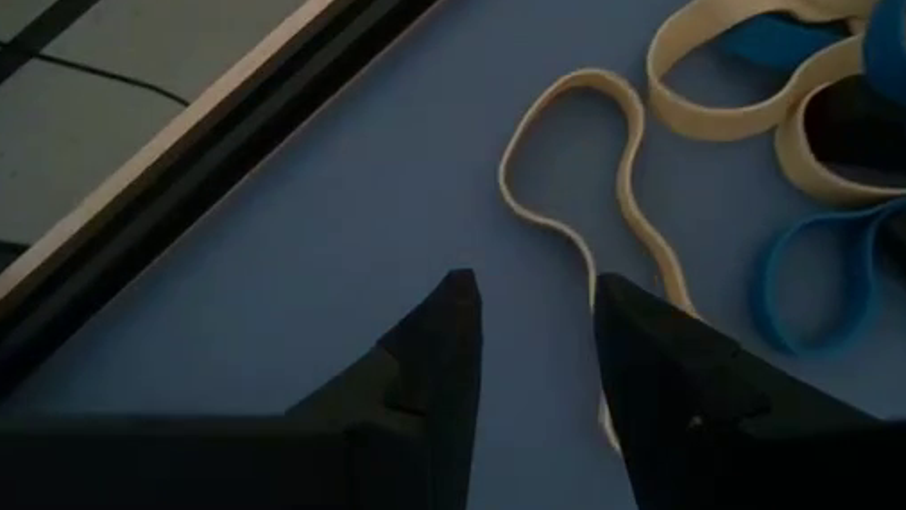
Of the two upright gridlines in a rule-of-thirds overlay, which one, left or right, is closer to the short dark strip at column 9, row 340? left
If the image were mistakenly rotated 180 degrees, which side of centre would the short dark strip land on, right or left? right
